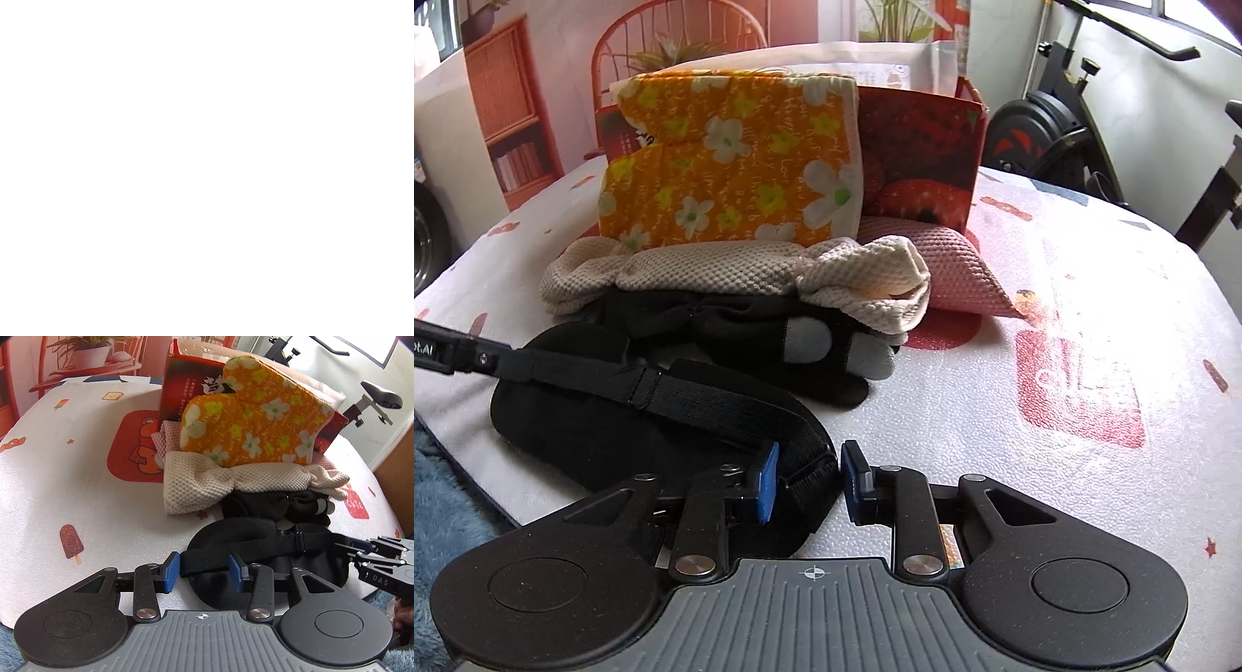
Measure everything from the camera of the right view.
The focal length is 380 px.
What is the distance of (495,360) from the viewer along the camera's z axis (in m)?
0.17

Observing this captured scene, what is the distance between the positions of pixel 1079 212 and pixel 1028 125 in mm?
778

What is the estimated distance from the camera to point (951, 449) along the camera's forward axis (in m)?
0.18

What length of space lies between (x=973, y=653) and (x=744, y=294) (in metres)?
0.21

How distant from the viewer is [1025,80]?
99.5 centimetres

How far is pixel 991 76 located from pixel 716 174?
1.37m

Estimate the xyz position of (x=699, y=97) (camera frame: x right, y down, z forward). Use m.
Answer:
(-0.072, -0.175, 0.205)

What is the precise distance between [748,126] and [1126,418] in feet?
1.00

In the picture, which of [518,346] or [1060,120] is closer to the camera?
[518,346]

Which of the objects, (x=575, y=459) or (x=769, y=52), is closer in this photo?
(x=575, y=459)

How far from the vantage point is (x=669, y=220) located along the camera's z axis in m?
0.26

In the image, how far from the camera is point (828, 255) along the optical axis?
196mm

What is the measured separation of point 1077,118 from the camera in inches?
27.28

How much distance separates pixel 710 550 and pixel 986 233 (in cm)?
35.6

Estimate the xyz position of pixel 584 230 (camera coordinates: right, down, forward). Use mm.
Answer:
(-252, -147, 361)

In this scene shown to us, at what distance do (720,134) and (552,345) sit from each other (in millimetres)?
179

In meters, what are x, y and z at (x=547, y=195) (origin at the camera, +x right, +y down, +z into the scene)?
(-0.420, -0.269, 0.474)

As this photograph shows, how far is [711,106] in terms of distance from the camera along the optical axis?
210 mm

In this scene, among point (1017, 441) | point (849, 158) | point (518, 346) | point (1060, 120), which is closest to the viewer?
point (1017, 441)

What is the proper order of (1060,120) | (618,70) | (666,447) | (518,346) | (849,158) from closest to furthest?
(666,447)
(849,158)
(518,346)
(618,70)
(1060,120)

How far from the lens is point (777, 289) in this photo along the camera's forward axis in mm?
219

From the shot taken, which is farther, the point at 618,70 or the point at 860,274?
the point at 618,70

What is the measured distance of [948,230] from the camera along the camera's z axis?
0.766ft
